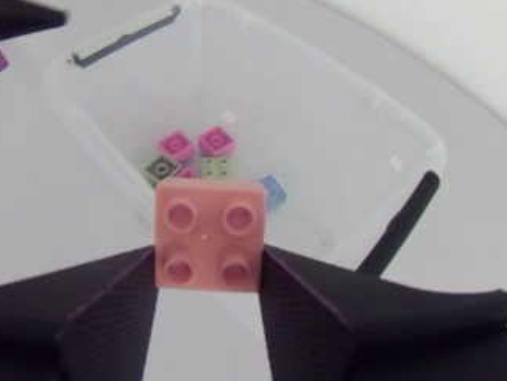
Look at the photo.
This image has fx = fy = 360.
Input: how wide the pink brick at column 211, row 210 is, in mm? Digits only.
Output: 29
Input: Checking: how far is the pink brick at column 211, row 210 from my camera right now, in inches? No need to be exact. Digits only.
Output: 4
